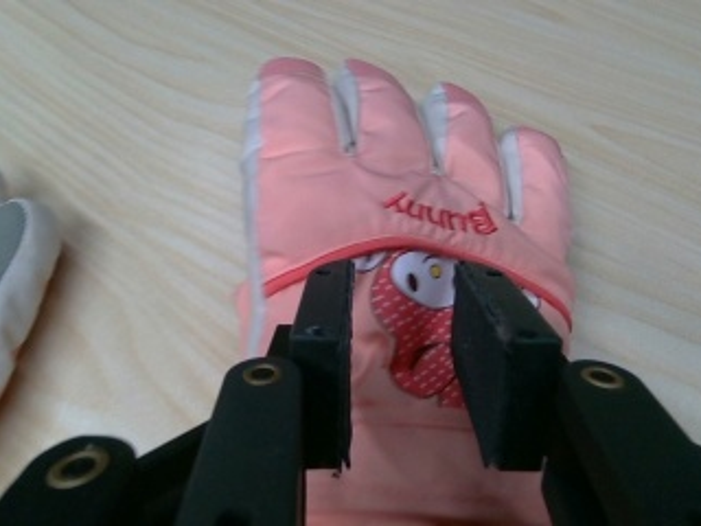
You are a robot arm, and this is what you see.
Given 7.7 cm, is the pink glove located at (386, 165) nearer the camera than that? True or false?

false

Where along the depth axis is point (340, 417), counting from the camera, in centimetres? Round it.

7

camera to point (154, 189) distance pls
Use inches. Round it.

8

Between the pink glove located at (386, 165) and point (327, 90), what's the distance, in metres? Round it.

0.03

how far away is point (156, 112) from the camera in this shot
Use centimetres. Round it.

22

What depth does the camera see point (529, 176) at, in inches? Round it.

6

